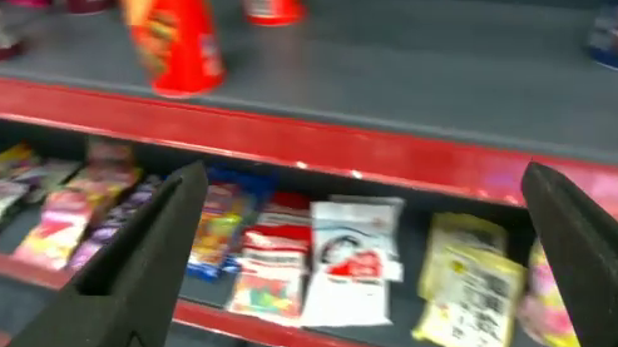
From the lens, pixel (267, 257) is about seventy centimetres away.
From the camera's viewpoint, the farther of pixel (331, 168) and pixel (342, 317) is pixel (342, 317).
For pixel (290, 31) versus pixel (228, 214), closer to the camera is pixel (290, 31).
By my estimate, pixel (570, 125) is thirty-two centimetres from the camera.
A straight line from pixel (593, 279) to pixel (570, 125) would be twenty-nine centimetres long.
The distance between the lens and pixel (593, 279) is nine centimetres.
The straight-line distance between pixel (228, 214) and pixel (267, 257) is fourteen centimetres.
